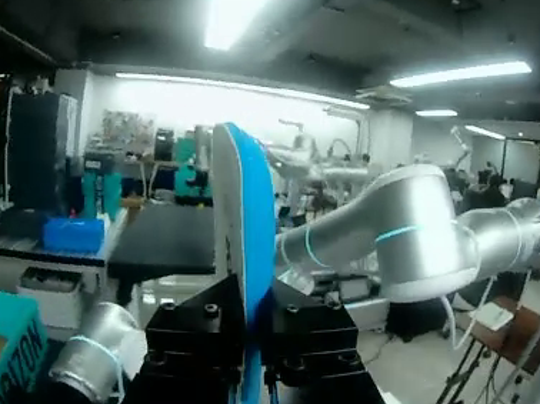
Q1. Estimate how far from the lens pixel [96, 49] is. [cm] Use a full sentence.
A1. Seen from the camera, pixel [96, 49] lies at a depth of 432.1 cm.

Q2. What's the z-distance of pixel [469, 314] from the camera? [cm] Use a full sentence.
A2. From where the picture was taken, pixel [469, 314] is about 96.9 cm away.

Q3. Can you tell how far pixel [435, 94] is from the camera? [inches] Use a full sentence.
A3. From where the picture was taken, pixel [435, 94] is about 210.9 in away.

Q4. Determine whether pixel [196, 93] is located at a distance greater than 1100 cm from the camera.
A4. no

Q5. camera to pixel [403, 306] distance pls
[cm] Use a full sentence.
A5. Seen from the camera, pixel [403, 306] lies at a depth of 194.8 cm.

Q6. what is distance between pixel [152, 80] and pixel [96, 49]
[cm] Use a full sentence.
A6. A string stretched from pixel [152, 80] to pixel [96, 49] would measure 128.9 cm.

